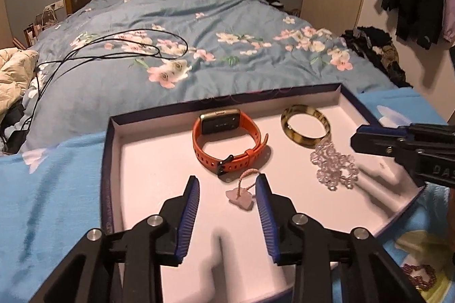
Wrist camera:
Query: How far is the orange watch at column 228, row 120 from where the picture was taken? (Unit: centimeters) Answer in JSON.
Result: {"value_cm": 21.0}
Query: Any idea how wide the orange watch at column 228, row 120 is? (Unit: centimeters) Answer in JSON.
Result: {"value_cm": 6.7}
